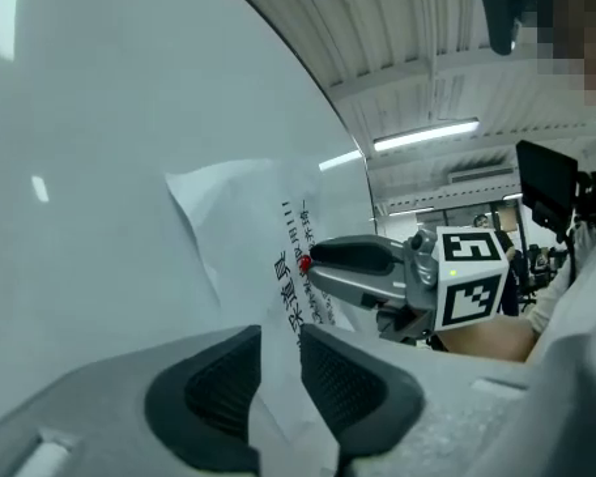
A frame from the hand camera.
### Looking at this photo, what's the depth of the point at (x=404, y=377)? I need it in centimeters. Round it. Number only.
6

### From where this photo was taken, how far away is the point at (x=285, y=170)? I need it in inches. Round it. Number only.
9

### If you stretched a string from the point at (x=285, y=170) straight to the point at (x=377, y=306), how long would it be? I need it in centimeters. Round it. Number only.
19

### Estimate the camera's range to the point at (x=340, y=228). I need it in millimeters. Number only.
366

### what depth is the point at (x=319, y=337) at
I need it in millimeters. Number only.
94

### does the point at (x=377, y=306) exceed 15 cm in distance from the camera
Yep

